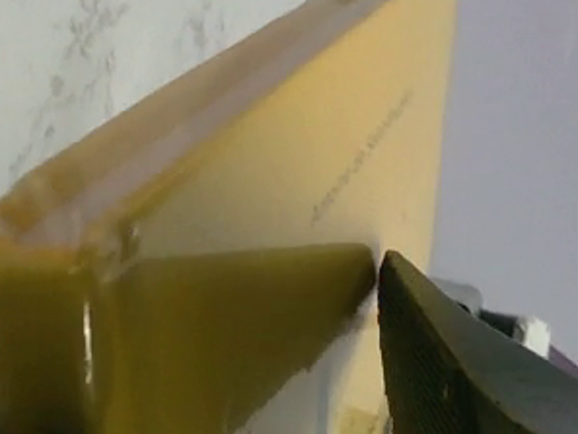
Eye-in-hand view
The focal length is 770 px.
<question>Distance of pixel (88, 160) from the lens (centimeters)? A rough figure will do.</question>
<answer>Around 8cm</answer>
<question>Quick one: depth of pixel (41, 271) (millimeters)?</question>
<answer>Around 61mm</answer>
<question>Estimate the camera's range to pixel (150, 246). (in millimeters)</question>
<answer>Around 73mm</answer>
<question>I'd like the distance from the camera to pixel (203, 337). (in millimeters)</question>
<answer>Around 89mm</answer>
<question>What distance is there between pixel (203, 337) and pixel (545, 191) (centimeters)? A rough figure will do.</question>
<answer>Around 82cm</answer>
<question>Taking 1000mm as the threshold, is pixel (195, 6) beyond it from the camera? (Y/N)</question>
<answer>N</answer>
